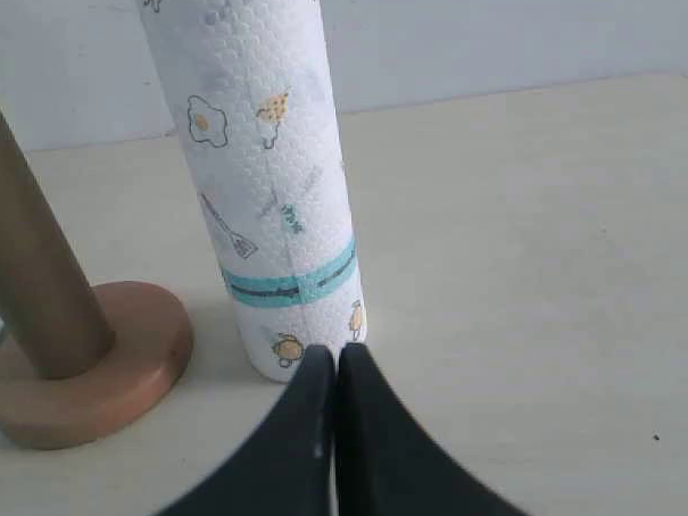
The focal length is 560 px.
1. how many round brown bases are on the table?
one
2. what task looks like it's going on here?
maybe putting a paper towel roll on its holder
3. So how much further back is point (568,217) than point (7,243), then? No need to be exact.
About 6 in.
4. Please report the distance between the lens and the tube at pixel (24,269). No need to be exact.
About 12 in.
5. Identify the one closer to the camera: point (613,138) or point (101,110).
Point (613,138).
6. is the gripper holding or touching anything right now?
no, the gripper doesn't seem to be holding anything.
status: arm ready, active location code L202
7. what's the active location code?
L202
